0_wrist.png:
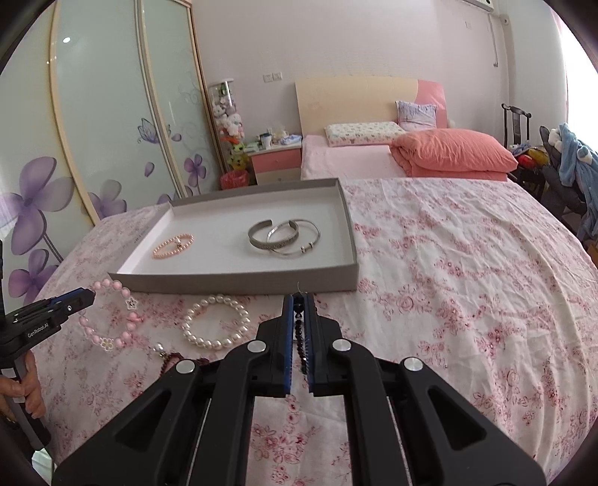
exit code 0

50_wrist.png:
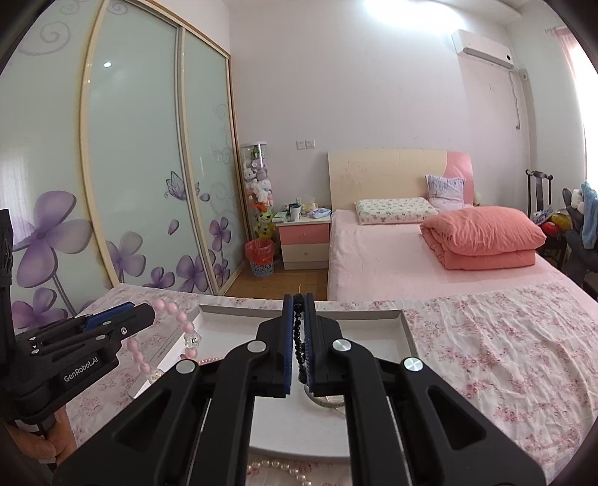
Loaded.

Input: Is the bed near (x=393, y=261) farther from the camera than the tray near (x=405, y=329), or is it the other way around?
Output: bed
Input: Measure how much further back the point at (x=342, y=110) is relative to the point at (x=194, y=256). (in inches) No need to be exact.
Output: 14
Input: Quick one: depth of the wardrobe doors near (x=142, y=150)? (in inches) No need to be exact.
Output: 38
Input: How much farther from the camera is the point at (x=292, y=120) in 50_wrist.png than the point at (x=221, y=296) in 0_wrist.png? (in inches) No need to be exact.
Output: 68
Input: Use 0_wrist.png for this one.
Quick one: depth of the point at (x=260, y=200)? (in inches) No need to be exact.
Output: 15
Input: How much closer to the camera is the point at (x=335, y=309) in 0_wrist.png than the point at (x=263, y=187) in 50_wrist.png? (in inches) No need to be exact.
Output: 72
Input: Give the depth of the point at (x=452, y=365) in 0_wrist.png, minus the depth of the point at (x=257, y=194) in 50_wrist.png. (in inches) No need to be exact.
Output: -75
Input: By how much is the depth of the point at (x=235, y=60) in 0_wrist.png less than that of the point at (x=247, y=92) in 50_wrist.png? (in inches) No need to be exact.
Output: 12
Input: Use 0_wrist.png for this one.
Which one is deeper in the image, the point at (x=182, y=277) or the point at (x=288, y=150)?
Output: point at (x=288, y=150)
